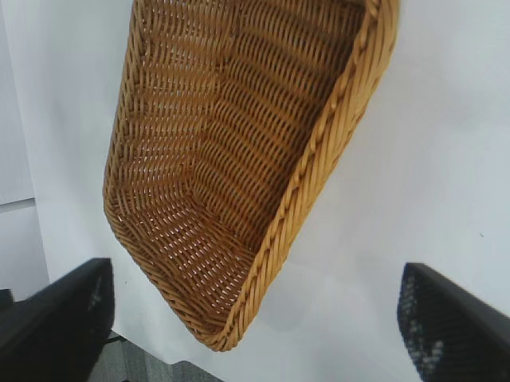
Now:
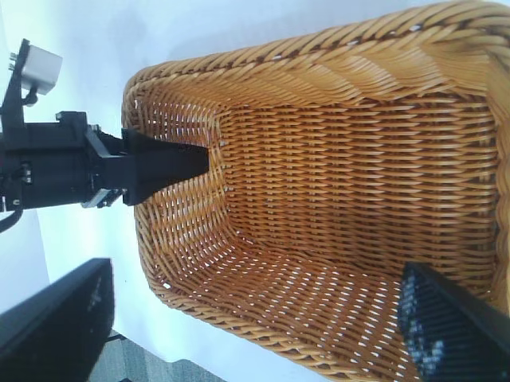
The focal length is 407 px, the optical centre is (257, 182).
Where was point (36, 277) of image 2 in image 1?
[36, 277]
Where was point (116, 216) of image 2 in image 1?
hidden
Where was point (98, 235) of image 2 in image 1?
[98, 235]
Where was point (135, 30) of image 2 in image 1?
hidden
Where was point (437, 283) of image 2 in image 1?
on the gripper
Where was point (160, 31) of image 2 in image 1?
hidden
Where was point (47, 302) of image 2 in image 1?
on the gripper
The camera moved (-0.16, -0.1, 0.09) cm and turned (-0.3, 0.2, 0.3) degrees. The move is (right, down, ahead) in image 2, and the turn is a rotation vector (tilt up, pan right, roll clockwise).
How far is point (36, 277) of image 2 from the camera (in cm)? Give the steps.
Match in image 1: (36, 277)
Lens distortion: small
With the camera's turn undone = (36, 277) rotated by (0.3, -0.2, -0.3) degrees = (35, 276)
Disparity in x = 35 - 36 = -1 px, too small to triangulate
Estimated depth ~ 74.2 cm
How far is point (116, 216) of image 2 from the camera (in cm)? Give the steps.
Match in image 1: hidden, so can't triangulate
Estimated depth ~ 52.7 cm
